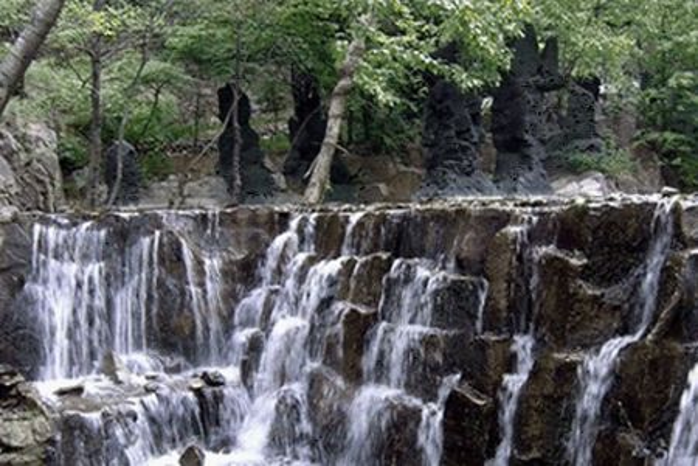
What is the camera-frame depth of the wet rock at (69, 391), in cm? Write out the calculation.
Edge pixels: (54, 391), (84, 390)
Actual size parallel to the image plane ≈ 35.6 cm
Size in the image = sqrt((84 - 54)^2 + (391 - 390)^2) = 30 px
Focal length ≈ 790 px
Depth = focal length * actual size / size in the image = 790 * 35.6 / 30 = 937.5 cm
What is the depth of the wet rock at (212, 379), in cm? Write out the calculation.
Edge pixels: (200, 378), (225, 379)
Actual size parallel to the image plane ≈ 32.6 cm
Size in the image = sqrt((225 - 200)^2 + (379 - 378)^2) = 25 px
Depth = focal length * actual size / size in the image = 790 * 32.6 / 25 = 1030.2 cm
